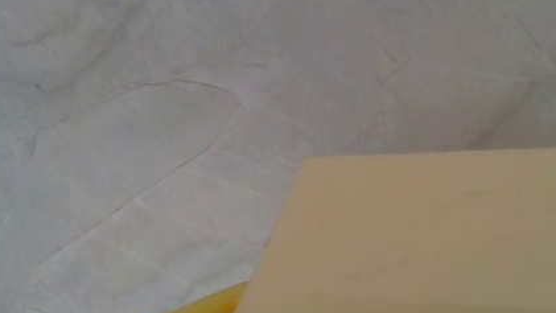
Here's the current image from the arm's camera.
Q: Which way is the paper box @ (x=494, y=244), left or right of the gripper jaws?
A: right
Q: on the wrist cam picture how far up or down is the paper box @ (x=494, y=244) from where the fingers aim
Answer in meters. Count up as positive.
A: 0.026
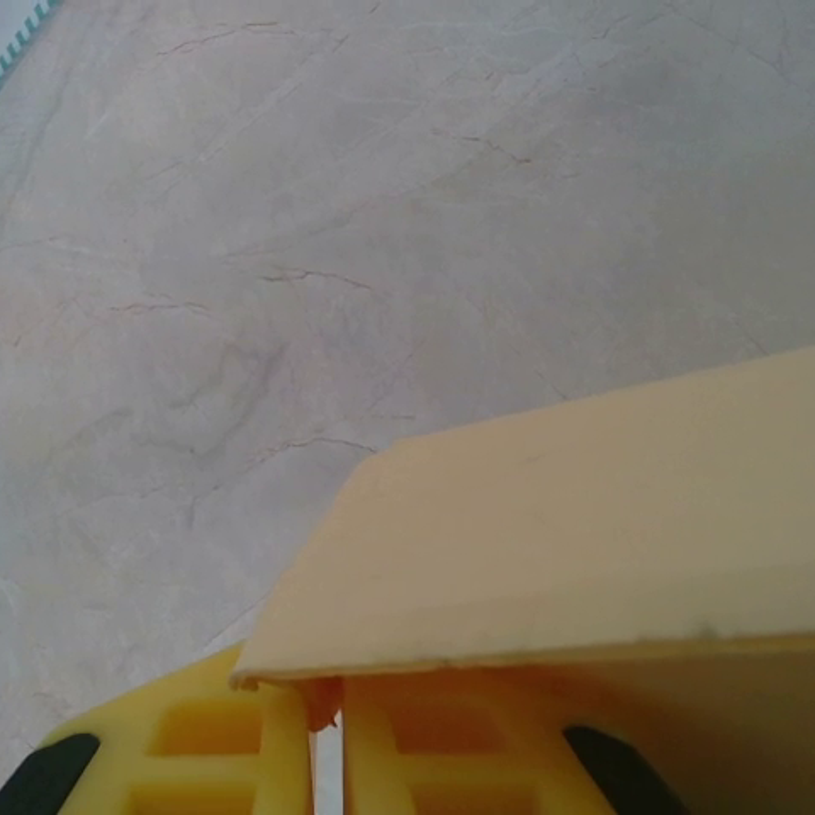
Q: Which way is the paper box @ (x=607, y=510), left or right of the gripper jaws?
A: right
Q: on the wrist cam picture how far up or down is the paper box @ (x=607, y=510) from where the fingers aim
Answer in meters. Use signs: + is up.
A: 0.036
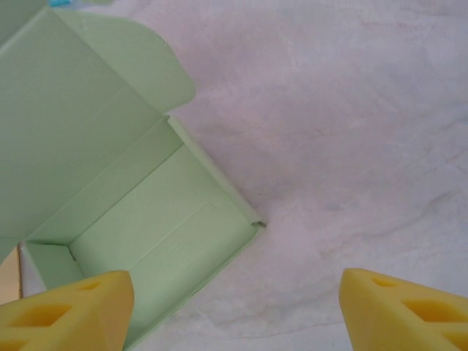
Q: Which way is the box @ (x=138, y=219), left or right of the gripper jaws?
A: left
